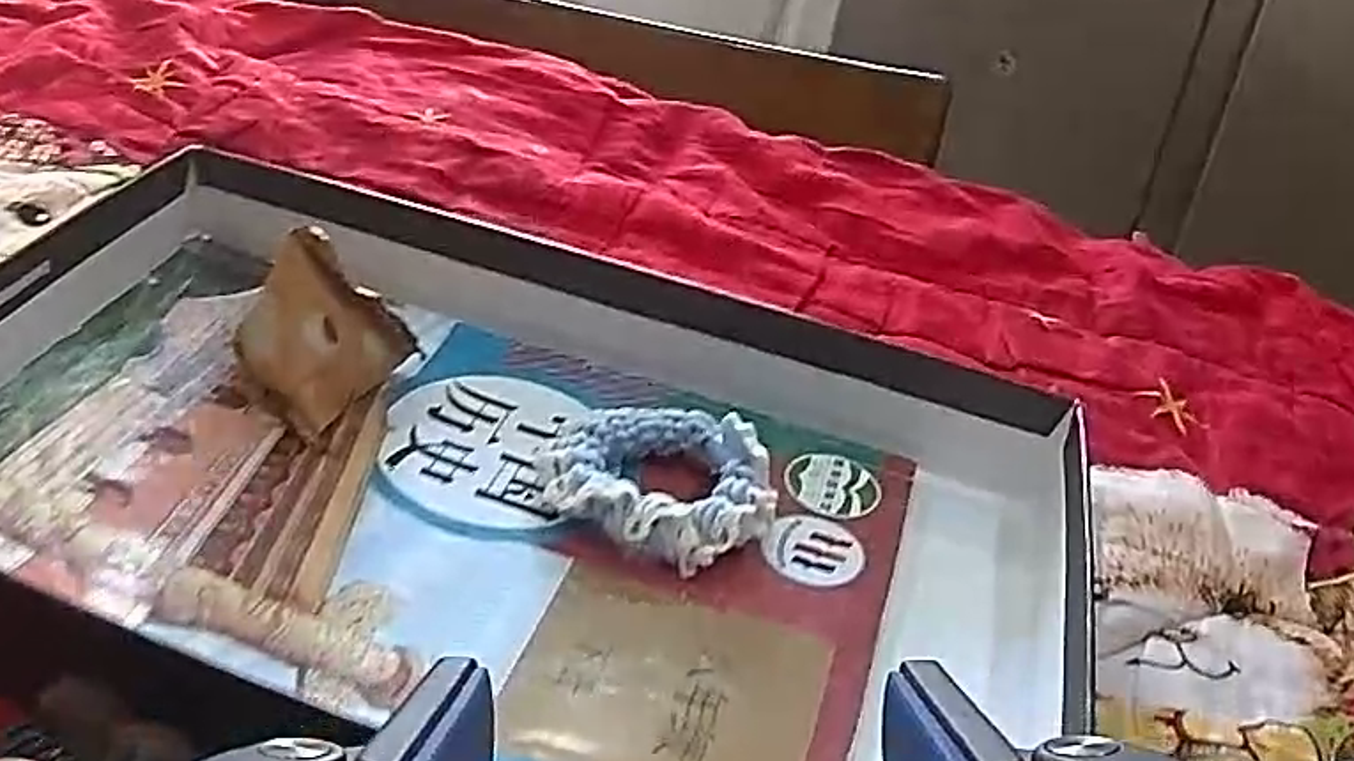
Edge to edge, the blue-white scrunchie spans sixty-four millimetres.
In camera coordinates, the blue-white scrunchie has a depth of three hundred sixty-seven millimetres.
